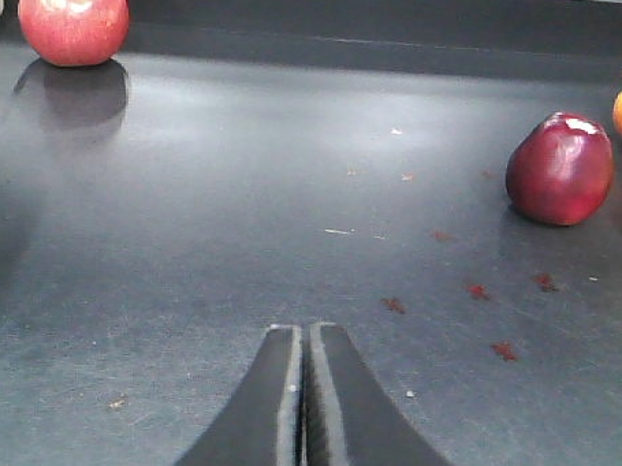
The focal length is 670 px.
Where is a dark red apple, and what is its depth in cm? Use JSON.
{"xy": [559, 170], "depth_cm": 51.0}
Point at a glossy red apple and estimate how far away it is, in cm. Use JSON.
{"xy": [74, 15], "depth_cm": 63.2}
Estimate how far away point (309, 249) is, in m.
0.498
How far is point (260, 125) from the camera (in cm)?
63.6
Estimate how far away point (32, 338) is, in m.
0.403
